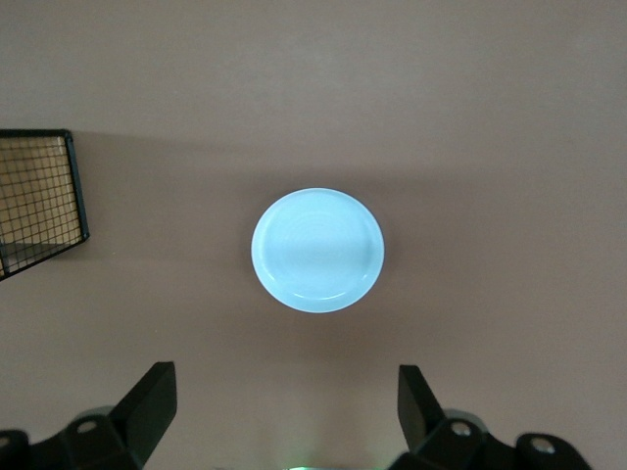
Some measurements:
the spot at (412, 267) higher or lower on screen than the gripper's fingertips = Higher.
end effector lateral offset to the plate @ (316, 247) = 1.6 cm right.
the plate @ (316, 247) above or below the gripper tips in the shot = Above.
